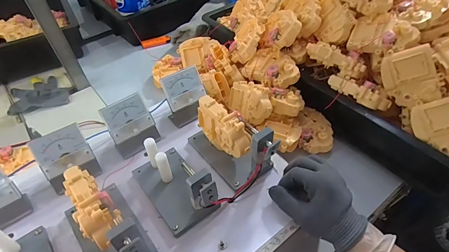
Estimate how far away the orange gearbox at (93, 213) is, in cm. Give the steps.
Endpoints: (63, 174), (109, 241)
Real span ≈ 8.8 cm
Span in the image = √((109 - 63)² + (241 - 174)²) = 81 px
Focal length ≈ 300 px
Distance from the camera = focal length × real span / span in the image = 300 × 8.8 / 81 = 32.6 cm
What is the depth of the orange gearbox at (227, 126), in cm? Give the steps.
Endpoints: (199, 99), (245, 153)
Real span ≈ 10.0 cm
Span in the image = √((245 - 199)² + (153 - 99)²) = 71 px
Distance from the camera = focal length × real span / span in the image = 300 × 10.0 / 71 = 42.3 cm
